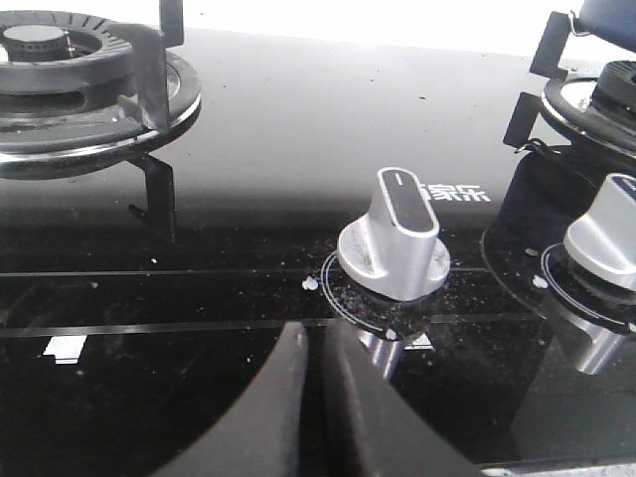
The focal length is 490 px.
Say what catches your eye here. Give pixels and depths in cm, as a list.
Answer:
- silver knob (395, 239): 16.5 cm

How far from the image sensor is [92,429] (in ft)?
0.441

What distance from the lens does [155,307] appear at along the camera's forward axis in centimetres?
17.4

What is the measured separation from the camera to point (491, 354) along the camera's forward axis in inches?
6.81

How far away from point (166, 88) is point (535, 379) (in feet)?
0.675

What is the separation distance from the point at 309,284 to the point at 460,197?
0.369 feet

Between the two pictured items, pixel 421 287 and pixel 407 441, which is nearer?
pixel 407 441

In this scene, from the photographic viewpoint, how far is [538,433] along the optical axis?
14.9 centimetres

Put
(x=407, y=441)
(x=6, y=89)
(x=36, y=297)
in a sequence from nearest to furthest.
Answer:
(x=407, y=441)
(x=36, y=297)
(x=6, y=89)

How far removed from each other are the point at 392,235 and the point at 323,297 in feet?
0.127

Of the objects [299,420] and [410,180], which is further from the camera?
[410,180]

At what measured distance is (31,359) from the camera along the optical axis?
15.1 cm

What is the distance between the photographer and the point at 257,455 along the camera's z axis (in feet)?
0.211

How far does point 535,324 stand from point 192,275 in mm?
132

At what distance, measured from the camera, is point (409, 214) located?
0.550 ft

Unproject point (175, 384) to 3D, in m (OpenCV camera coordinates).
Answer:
(-0.043, 0.050, 0.149)

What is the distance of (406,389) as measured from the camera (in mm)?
157

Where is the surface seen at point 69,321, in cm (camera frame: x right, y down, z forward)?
(-8.3, 3.4, 16.4)
